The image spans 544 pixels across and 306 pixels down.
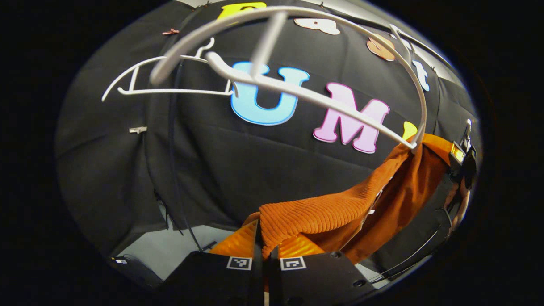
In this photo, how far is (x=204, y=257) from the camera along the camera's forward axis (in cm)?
5.2

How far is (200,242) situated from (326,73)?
151.2 cm

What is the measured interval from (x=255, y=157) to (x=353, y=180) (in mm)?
518

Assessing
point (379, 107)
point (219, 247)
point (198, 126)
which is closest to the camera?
point (219, 247)

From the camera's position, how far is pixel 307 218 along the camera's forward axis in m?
0.096

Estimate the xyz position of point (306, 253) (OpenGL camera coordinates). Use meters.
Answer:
(0.023, -0.073, -0.068)

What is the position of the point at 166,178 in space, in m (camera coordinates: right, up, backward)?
(-0.686, -0.186, -0.736)

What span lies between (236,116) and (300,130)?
29.1 cm

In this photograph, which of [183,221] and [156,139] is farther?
[183,221]

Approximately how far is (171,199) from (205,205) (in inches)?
10.50

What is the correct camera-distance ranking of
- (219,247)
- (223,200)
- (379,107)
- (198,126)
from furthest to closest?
(223,200) → (198,126) → (379,107) → (219,247)

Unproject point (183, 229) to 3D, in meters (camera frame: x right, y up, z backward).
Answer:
(-0.780, -0.777, -0.917)

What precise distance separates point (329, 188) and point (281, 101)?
52.6 cm

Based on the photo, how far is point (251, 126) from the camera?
613mm

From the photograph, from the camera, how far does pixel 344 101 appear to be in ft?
1.700

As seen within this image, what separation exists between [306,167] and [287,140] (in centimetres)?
16.7

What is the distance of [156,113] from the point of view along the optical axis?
588 mm

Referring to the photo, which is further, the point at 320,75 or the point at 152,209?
the point at 152,209

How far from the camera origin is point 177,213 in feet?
2.793

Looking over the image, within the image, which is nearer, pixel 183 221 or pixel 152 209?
pixel 152 209

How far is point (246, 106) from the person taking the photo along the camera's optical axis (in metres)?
0.586

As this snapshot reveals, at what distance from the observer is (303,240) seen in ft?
0.272

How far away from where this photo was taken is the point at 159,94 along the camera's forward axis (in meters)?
0.549
